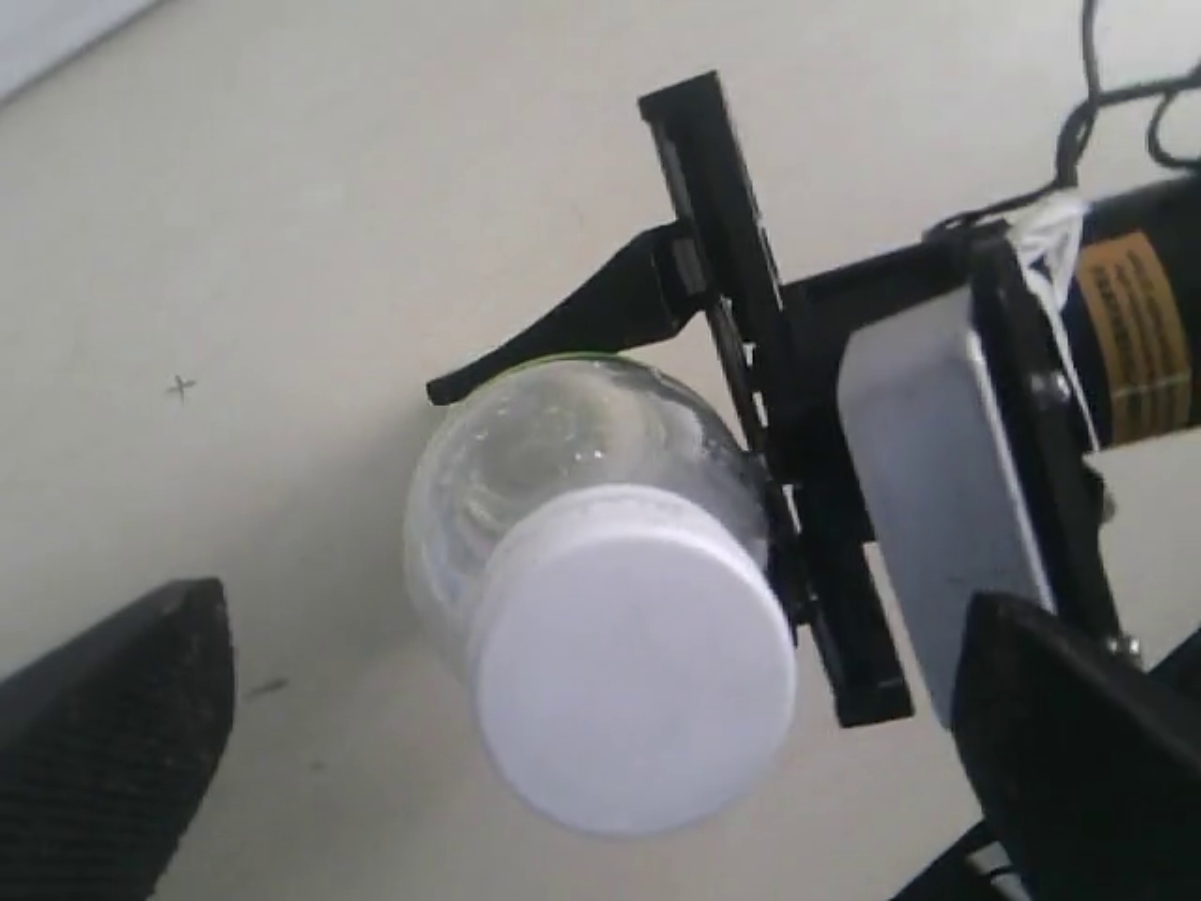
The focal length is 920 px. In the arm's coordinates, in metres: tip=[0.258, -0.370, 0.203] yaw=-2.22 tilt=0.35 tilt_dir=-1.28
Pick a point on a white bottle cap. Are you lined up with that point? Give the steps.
White bottle cap: at (631, 682)
Going straight down, the gripper lands at: (609, 655)
Error right in the picture ≈ -0.001 m
Error up in the picture ≈ 0.003 m
Picture right, in the arm's axes = (cos(yaw), sin(yaw)) = (cos(-2.22), sin(-2.22)) = (-0.605, -0.797)
Picture up, in the arm's axes = (-sin(yaw), cos(yaw)) = (0.797, -0.605)
Move = error right × picture right + error up × picture up = -0.001 × (-0.605, -0.797) + 0.003 × (0.797, -0.605) = (0.003, -0.001) m
New position = tip + move = (0.258, -0.370) + (0.003, -0.001) = (0.261, -0.371) m
Length of the move = √(0.003² + (-0.001)²) = 0.003 m
Lined up (within 0.02 m)? 0.003 < 0.02, so yes
